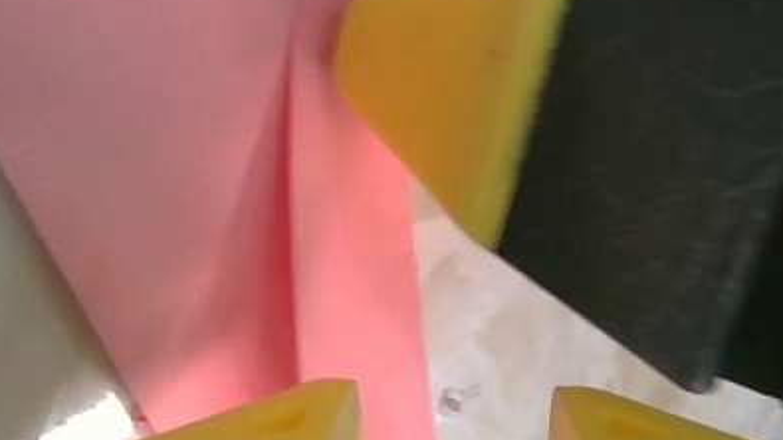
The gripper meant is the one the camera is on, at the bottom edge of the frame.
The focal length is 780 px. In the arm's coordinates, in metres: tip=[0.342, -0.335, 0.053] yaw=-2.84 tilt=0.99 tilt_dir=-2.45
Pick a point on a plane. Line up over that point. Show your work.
Plane: pixel (147, 110)
Spot straight below the gripper: (243, 343)
Error right in the image ≈ -0.014 m
Error up in the image ≈ 0.037 m
Image right, in the arm's axes = (cos(yaw), sin(yaw)) = (cos(-2.84), sin(-2.84)) = (-0.955, -0.297)
Image up, in the arm's axes = (-sin(yaw), cos(yaw)) = (0.297, -0.955)
Move = error right × image right + error up × image up = -0.014 × (-0.955, -0.297) + 0.037 × (0.297, -0.955) = (0.024, -0.031) m
Goal = tip + move = (0.342, -0.335) + (0.024, -0.031) = (0.366, -0.366) m
Length of the move = √(0.024² + (-0.031)²) = 0.039 m
Lined up before moving (within 0.02 m)? 0.039 ≥ 0.02, so no
